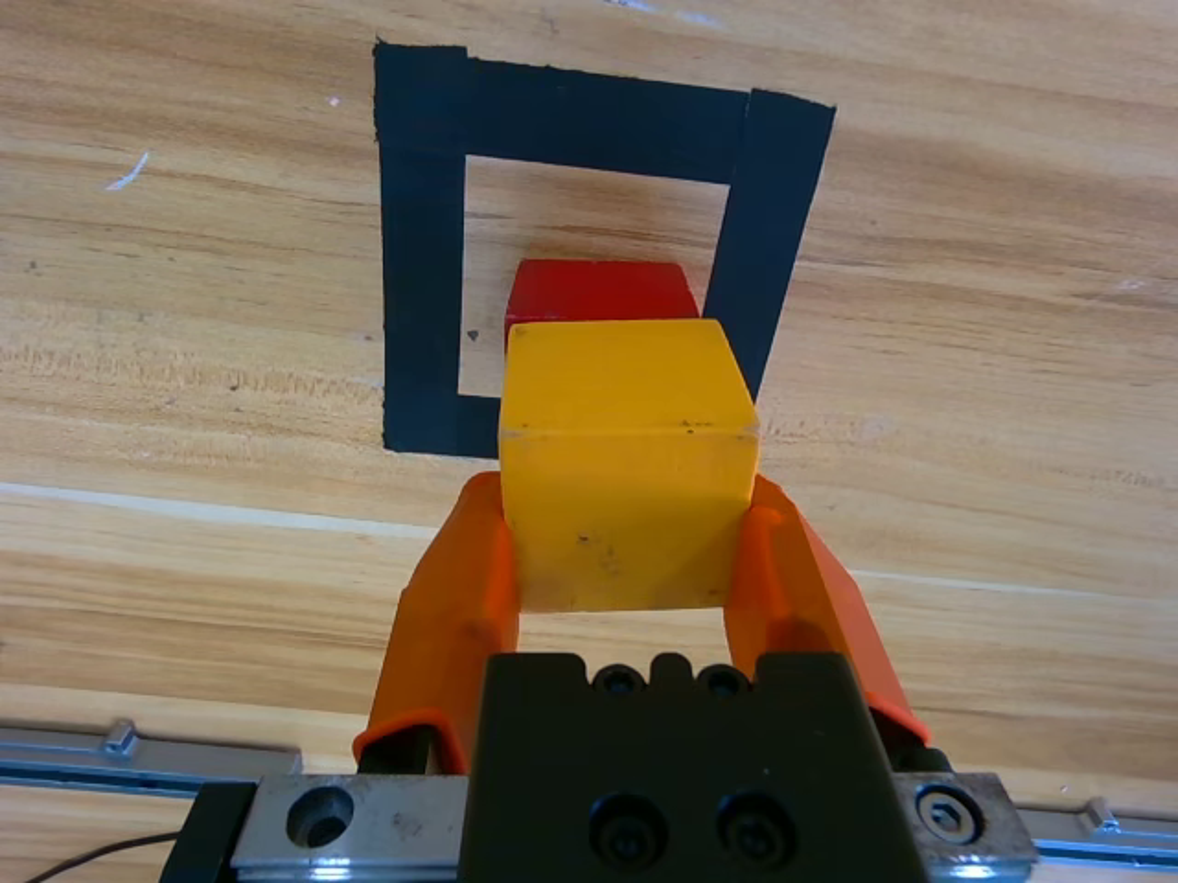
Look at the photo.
Set the gripper width for the yellow cube: how wide is it, in centimeters?
4.2
